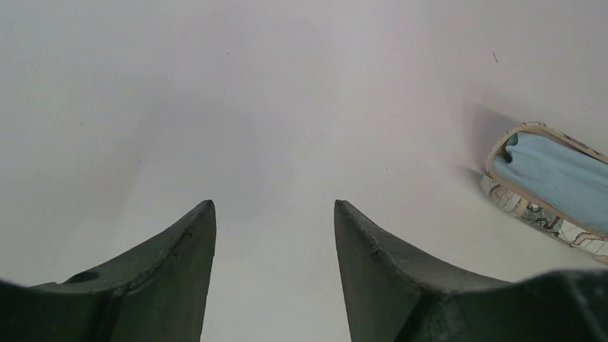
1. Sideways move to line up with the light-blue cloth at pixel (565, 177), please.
9.7 inches right.
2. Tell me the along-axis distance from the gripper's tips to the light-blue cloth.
4.1 inches.
